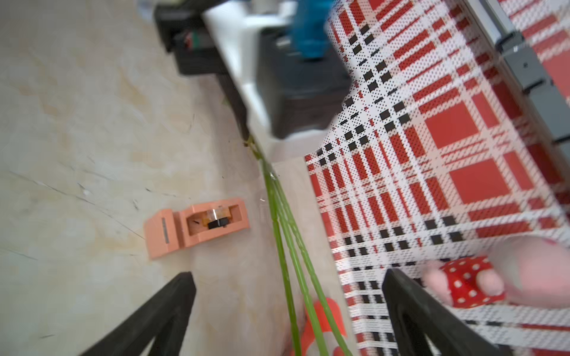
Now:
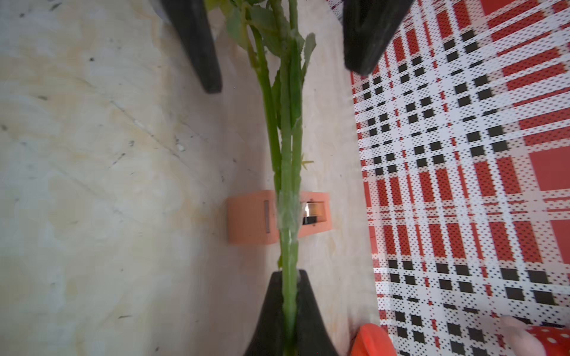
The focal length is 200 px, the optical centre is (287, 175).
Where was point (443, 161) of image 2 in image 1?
[367, 141]
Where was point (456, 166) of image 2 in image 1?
[377, 143]
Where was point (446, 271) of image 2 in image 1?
[387, 235]
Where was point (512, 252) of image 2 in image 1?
[429, 205]
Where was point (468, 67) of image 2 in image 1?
[369, 56]
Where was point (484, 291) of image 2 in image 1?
[416, 244]
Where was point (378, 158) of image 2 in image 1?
[320, 150]
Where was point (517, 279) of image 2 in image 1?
[436, 226]
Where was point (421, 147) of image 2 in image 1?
[349, 132]
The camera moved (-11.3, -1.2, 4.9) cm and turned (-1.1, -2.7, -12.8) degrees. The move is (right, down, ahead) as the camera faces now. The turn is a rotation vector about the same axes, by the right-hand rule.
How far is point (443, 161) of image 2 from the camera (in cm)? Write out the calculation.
In image 1: (367, 141)
Lens distortion: small
Corrected for the turn = (367, 141) rotated by (1.1, 2.7, 12.8) degrees = (384, 156)
Parallax in x = 384 − 443 = -59 px
Pixels from centre = 384 − 287 = 97 px
Depth = (focal length × move right − pixels from centre × move ahead) ÷ parallax = (200 × (-11.3) − 97 × 4.9) ÷ (-59) = (-2260 − 475.3) ÷ (-59) = -2735.3 ÷ (-59) = 46.4 cm
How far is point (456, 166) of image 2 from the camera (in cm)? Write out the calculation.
In image 1: (377, 143)
Lens distortion: small
Corrected for the turn = (377, 143) rotated by (1.1, 2.7, 12.8) degrees = (394, 161)
Parallax in x = 394 − 456 = -62 px
Pixels from centre = 394 − 287 = 107 px
Depth = (focal length × move right − pixels from centre × move ahead) ÷ parallax = (200 × (-11.3) − 107 × 4.9) ÷ (-62) = (-2260 − 524.3) ÷ (-62) = -2784.3 ÷ (-62) = 44.9 cm
